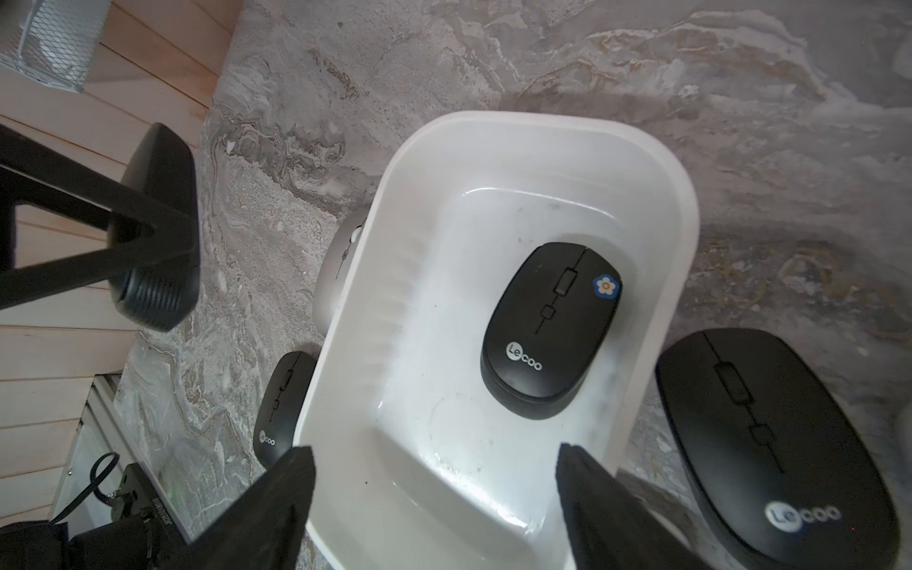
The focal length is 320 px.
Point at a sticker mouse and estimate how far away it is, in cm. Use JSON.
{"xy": [549, 331], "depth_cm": 17.1}
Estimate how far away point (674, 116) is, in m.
0.188
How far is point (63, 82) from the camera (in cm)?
33.8
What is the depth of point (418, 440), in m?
0.228
